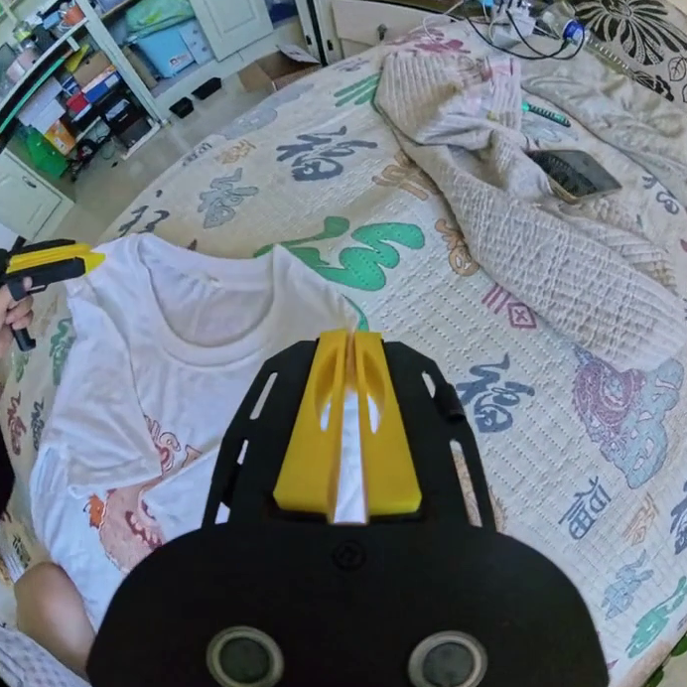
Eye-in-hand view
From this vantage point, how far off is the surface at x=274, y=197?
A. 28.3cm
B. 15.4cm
A.
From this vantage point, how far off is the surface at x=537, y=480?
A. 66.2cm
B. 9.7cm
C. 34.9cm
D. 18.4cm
D.
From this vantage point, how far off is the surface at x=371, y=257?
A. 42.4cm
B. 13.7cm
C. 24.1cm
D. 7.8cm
C.
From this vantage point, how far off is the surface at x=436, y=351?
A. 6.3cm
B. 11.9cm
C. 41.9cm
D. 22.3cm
D.
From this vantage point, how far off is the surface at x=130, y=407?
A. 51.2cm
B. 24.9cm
B.
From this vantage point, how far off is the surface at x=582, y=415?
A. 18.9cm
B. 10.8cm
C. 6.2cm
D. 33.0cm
A.
